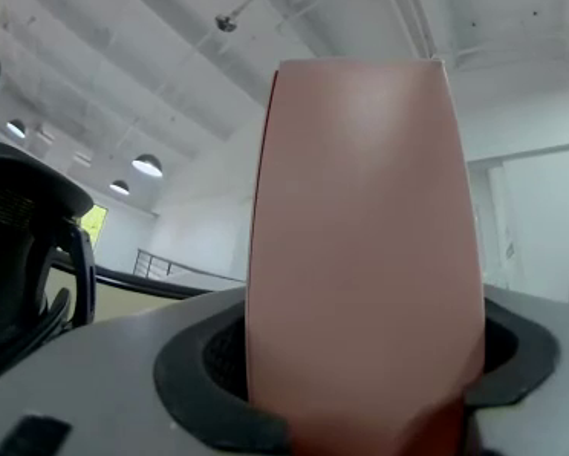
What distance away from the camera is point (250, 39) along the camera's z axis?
94.46 inches

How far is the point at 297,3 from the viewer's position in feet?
5.643

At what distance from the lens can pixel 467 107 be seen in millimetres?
1467

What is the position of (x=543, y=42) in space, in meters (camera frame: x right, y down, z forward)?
(2.410, -1.704, 0.796)

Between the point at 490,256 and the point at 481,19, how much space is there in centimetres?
308.3

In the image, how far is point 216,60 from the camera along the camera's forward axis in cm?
277.0

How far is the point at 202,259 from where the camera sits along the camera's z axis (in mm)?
4246

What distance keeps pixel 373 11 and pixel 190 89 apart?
316.7cm

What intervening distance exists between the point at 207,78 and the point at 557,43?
4.629 meters

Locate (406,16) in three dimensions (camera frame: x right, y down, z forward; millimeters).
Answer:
(977, -1892, 1301)

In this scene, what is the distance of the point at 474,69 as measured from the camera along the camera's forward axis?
1420 mm

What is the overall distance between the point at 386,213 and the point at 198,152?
5921 millimetres

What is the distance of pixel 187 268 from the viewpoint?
4.338m

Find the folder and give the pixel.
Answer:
(360, 236)

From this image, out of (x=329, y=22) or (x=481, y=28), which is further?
(x=329, y=22)

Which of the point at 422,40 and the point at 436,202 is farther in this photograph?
the point at 422,40

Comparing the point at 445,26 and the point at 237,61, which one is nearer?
the point at 445,26

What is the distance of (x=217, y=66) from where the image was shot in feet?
9.279
